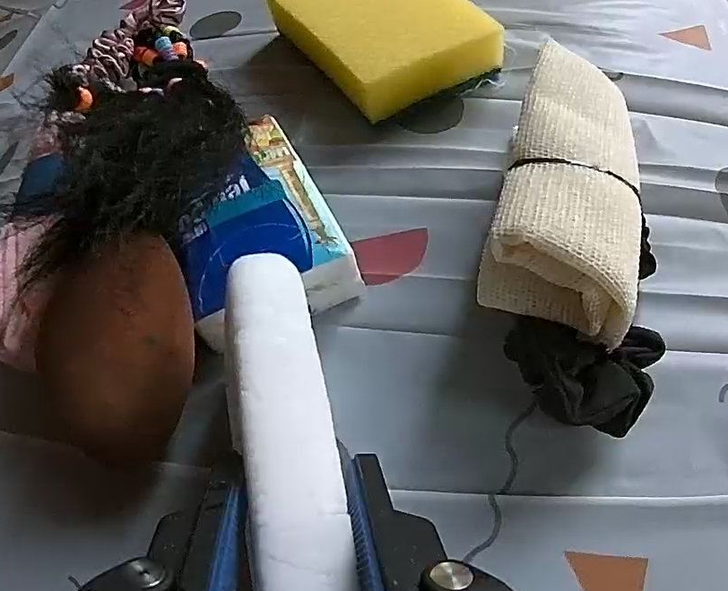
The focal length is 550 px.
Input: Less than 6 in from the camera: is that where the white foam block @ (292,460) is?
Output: Yep.
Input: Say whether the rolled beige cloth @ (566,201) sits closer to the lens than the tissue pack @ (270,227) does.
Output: Yep.
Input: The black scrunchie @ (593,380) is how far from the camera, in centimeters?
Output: 13.1 cm.
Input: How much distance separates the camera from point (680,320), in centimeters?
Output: 16.1 cm.
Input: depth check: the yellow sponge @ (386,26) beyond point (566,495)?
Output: Yep.
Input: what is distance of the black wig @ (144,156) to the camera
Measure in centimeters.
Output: 13.7 cm.
